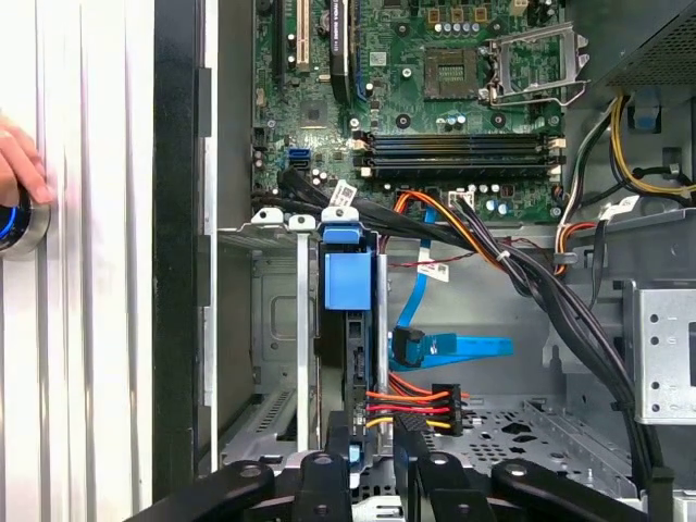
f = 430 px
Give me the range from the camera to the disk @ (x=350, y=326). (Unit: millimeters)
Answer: 212 millimeters
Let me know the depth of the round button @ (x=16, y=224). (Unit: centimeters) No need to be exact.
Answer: 35 centimeters
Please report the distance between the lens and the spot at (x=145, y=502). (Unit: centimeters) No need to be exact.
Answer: 37 centimeters
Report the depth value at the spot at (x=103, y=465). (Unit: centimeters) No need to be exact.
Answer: 37 centimeters
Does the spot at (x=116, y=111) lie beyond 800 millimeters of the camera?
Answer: No
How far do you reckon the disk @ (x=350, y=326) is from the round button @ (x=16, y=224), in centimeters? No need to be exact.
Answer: 32 centimeters
